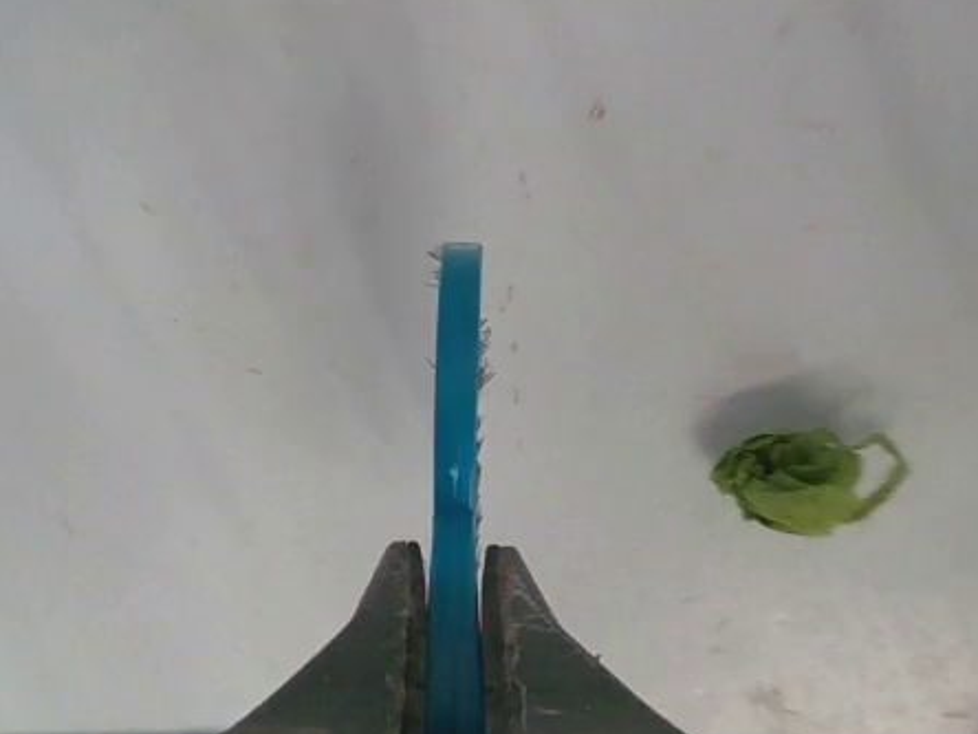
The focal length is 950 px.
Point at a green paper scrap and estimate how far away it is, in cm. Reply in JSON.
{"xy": [787, 477], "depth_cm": 25.7}
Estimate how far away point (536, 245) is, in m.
0.276
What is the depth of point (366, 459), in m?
0.305
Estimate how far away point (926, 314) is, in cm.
25.9
